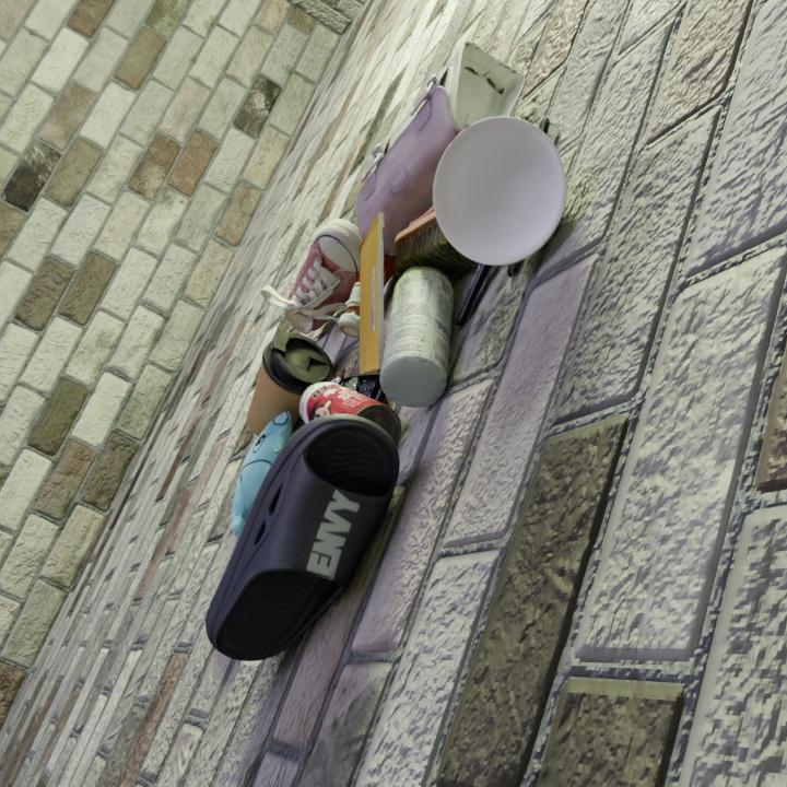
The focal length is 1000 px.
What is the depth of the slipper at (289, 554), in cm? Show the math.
Edge pixels: (364, 419), (243, 661)
Actual size across the view ~ 22.6 cm
Size in pixels = sqrt((364 - 243)**2 + (661 - 419)**2) = 271 px
Depth = focal length * actual size / size in pixels = 1000 * 22.6 / 271 = 83.4 cm
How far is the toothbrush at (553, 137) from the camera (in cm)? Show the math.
Edge pixels: (549, 117), (513, 277)
Actual size across the view ~ 14.5 cm
Size in pixels = sqrt((549 - 513)**2 + (277 - 117)**2) = 164 px
Depth = focal length * actual size / size in pixels = 1000 * 14.5 / 164 = 88.4 cm
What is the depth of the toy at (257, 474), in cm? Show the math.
Edge pixels: (289, 413), (230, 527)
Actual size across the view ~ 16.0 cm
Size in pixels = sqrt((289 - 230)**2 + (527 - 413)**2) = 128 px
Depth = focal length * actual size / size in pixels = 1000 * 16.0 / 128 = 125.0 cm
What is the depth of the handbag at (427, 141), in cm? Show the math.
Edge pixels: (500, 61), (360, 233)
Actual size across the view ~ 23.8 cm
Size in pixels = sqrt((500 - 360)**2 + (233 - 61)**2) = 222 px
Depth = focal length * actual size / size in pixels = 1000 * 23.8 / 222 = 107.2 cm
